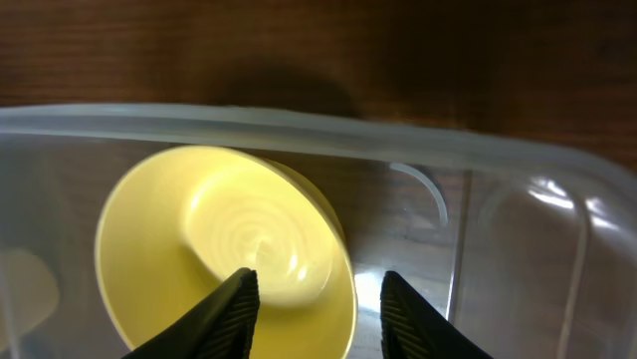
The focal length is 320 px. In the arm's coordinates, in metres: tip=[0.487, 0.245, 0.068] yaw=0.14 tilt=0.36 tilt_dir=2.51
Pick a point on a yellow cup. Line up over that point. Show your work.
Yellow cup: pixel (213, 210)
Spot straight below the gripper: (353, 221)
Offset right in the image ~ -0.073 m
Offset up in the image ~ 0.003 m
Image right, in the arm's axes = (cos(yaw), sin(yaw)) = (cos(0.14), sin(0.14)) = (0.990, 0.140)
Image up, in the arm's axes = (-sin(yaw), cos(yaw)) = (-0.140, 0.990)
Move = offset right * image right + offset up * image up = -0.073 * (0.990, 0.140) + 0.003 * (-0.140, 0.990) = (-0.073, -0.007) m
Target = tip + move = (0.487, 0.245) + (-0.073, -0.007) = (0.414, 0.238) m
Distance to move = sqrt((-0.073)**2 + (-0.007)**2) = 0.073 m
Already lined up (within 0.02 m)? 0.073 >= 0.02, so no
